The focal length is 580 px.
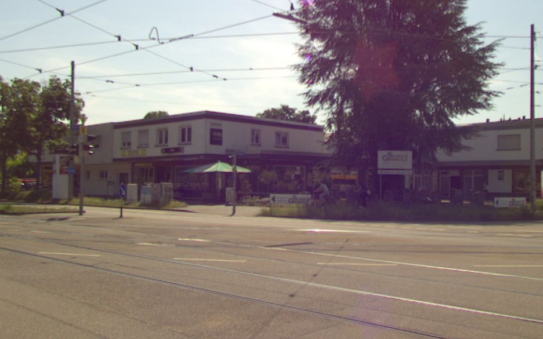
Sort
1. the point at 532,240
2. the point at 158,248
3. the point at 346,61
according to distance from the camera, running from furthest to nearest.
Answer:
1. the point at 346,61
2. the point at 532,240
3. the point at 158,248

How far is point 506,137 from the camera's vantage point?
49813 millimetres

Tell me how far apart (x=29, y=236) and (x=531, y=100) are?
30.3m

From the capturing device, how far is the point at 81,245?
1492 centimetres

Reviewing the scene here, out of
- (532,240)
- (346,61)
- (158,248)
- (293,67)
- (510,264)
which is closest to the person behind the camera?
(510,264)

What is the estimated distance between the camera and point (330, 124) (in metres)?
44.8

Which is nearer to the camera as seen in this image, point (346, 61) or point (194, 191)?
point (346, 61)

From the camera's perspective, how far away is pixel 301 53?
44.7 m

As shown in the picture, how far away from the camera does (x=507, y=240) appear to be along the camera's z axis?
644 inches

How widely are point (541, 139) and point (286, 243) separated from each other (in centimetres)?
3910

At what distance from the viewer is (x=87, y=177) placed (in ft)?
207

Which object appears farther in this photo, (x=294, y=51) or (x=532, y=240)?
(x=294, y=51)

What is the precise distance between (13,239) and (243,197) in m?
22.6

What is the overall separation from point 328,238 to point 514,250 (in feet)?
17.8

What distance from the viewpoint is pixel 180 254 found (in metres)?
12.8

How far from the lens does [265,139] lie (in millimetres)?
49667

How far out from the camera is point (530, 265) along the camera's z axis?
10.9 meters

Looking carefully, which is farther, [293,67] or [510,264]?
[293,67]

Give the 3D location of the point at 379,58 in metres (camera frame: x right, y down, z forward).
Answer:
(6.82, -6.79, 36.09)

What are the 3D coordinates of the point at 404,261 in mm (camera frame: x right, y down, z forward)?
(2710, 1806, 11584)

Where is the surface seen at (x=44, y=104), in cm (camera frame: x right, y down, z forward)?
(-1924, -538, 5059)

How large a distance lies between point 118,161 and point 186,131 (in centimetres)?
1051

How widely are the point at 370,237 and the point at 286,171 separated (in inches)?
1329
